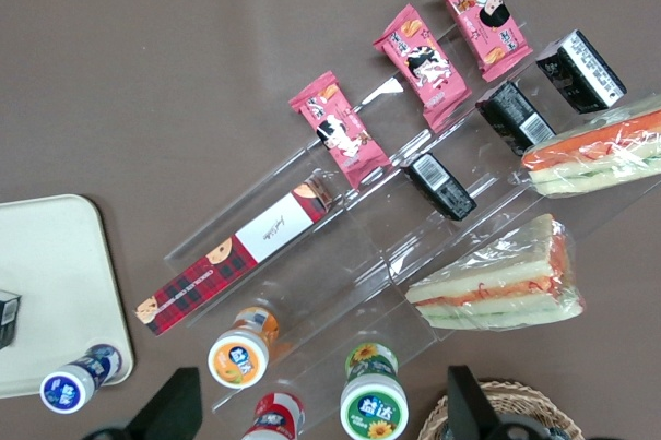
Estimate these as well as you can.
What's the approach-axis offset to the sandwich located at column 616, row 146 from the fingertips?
179 millimeters.
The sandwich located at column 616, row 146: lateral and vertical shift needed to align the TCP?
Right by 210 millimeters / up by 92 millimeters.
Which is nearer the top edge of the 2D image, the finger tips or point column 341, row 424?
The finger tips.
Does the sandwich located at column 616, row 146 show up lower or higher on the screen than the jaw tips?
Higher.
